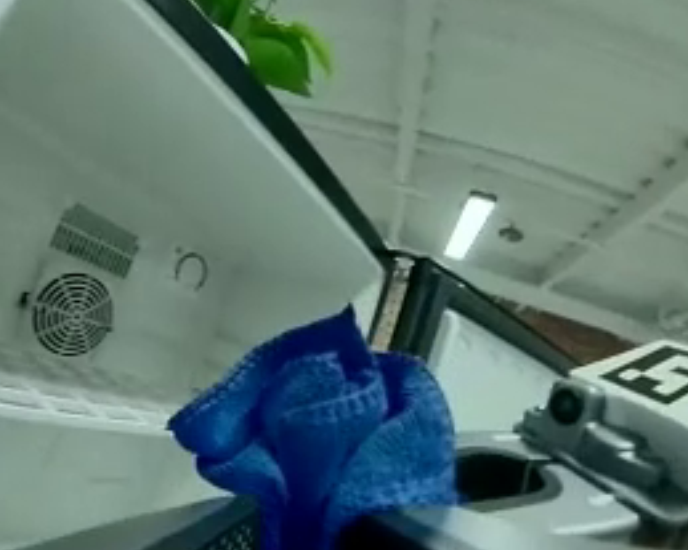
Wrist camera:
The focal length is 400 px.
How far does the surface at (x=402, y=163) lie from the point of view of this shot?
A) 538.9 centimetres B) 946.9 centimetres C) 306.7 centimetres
C
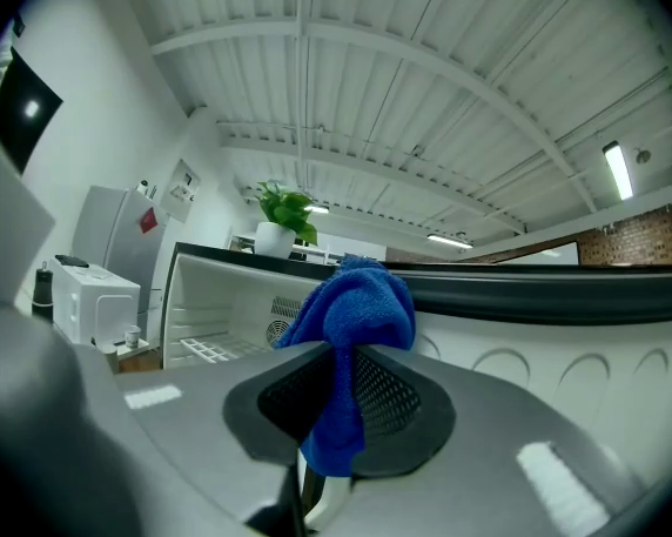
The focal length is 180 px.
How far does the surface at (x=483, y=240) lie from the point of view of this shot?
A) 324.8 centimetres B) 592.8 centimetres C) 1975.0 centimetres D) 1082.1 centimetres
A
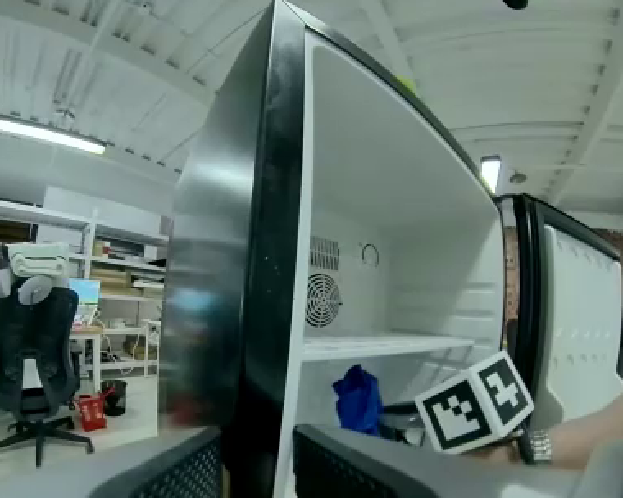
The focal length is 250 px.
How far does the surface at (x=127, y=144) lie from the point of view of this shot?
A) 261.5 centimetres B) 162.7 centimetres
A
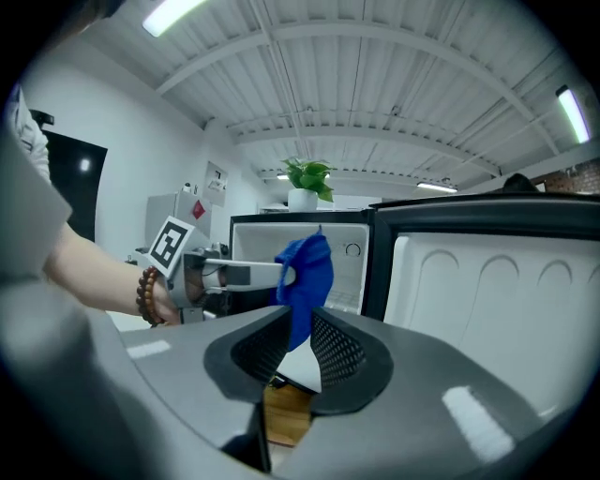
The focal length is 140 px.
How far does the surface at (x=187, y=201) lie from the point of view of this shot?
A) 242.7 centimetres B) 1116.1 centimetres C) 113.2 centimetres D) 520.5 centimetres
C
